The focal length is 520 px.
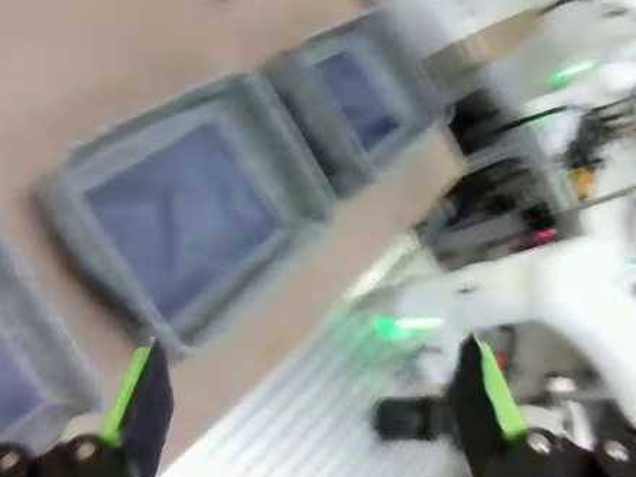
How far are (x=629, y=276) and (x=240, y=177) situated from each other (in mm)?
1854

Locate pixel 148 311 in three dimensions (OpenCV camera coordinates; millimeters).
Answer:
(-146, 64, 434)

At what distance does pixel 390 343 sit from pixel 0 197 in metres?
0.704

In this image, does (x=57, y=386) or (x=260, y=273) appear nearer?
(x=57, y=386)

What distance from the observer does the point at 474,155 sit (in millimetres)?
1922

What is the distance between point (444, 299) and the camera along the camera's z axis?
0.895m

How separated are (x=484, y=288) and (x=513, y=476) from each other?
0.794m

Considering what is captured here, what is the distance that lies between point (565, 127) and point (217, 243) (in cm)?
156.4

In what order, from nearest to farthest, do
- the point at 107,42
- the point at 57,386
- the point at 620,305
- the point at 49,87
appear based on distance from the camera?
the point at 57,386 → the point at 49,87 → the point at 107,42 → the point at 620,305

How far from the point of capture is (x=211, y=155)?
620 mm

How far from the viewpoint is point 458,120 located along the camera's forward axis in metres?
2.364

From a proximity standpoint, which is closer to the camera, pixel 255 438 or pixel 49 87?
pixel 49 87

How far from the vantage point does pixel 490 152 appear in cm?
186.3

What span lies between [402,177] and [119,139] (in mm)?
497

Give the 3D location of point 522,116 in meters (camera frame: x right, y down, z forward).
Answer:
(0.727, -0.423, 1.726)

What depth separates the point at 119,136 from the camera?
50.4 centimetres

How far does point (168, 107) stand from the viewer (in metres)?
0.529

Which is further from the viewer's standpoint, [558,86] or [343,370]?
[558,86]

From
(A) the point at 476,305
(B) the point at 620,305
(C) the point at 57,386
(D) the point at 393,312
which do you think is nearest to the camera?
(C) the point at 57,386

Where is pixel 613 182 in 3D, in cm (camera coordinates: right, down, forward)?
(133.2, -23.6, 209.5)

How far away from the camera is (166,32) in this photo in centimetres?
62.9

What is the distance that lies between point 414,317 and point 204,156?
1.669 feet

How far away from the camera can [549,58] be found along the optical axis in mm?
2193
